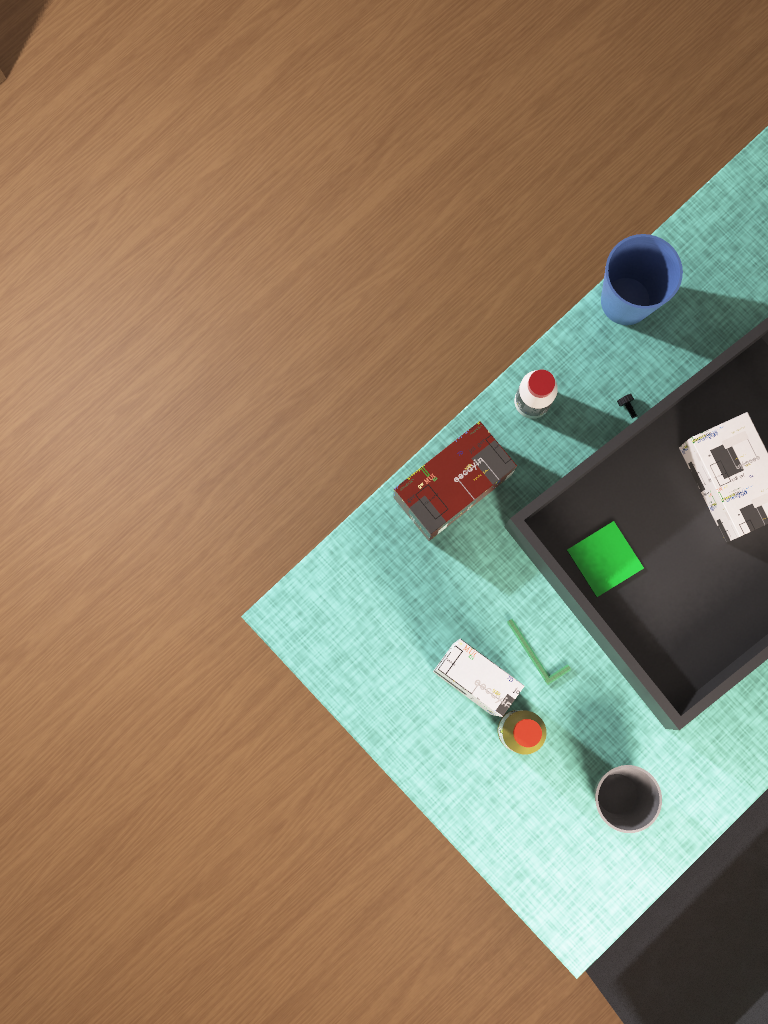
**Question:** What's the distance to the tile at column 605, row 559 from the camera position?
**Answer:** 1.56 metres

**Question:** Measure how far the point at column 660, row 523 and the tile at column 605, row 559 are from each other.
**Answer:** 0.08 metres

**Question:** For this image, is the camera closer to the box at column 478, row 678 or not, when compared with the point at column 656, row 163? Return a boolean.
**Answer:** true

